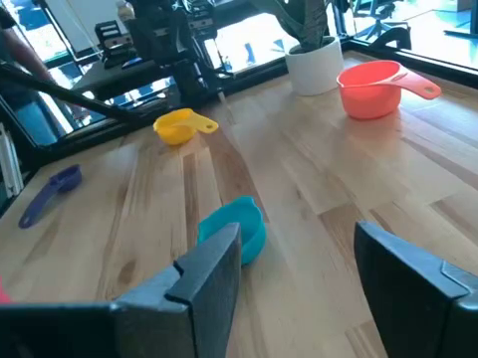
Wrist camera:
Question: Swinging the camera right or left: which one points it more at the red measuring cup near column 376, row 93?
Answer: right

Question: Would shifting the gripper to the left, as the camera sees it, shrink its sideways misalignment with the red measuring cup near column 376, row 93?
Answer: no

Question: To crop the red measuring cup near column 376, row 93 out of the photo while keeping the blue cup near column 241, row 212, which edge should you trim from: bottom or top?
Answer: top

